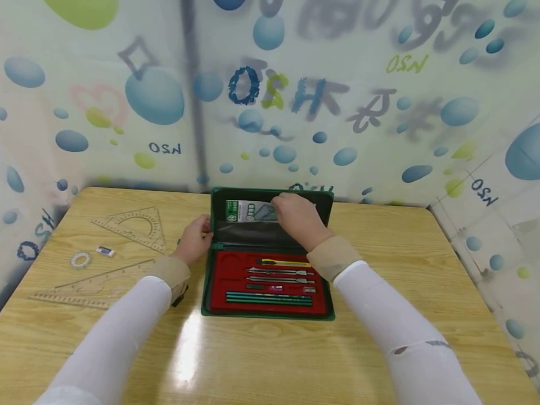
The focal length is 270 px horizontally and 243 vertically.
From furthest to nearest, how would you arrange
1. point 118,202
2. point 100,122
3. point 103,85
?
point 118,202 → point 100,122 → point 103,85

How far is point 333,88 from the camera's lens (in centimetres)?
54.9

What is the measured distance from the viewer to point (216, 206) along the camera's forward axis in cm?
58.1

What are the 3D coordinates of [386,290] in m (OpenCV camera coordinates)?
(0.163, 0.137, 0.395)

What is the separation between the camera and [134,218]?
652 mm

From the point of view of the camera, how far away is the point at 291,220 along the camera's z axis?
49.1cm

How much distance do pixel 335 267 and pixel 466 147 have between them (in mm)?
476

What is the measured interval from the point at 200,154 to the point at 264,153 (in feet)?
0.52

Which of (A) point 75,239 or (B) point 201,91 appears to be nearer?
(B) point 201,91

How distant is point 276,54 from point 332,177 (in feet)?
1.21

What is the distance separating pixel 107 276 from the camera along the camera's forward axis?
0.54 metres

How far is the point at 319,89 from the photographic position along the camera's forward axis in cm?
54.4

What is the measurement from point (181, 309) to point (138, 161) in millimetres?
416

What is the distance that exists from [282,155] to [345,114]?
0.579ft

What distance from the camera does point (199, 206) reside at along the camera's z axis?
2.318 ft

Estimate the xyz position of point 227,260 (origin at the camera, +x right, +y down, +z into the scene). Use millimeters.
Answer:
(-96, 146, 597)

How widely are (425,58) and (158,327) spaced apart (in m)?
0.75

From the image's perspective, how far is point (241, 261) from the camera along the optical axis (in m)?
0.60

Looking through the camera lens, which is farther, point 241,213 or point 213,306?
point 241,213

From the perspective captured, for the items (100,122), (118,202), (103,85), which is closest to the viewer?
(103,85)

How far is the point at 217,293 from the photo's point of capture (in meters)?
0.54

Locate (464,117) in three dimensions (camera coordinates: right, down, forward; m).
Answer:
(0.393, -0.193, 0.583)

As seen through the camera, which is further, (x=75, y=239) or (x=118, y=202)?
(x=118, y=202)
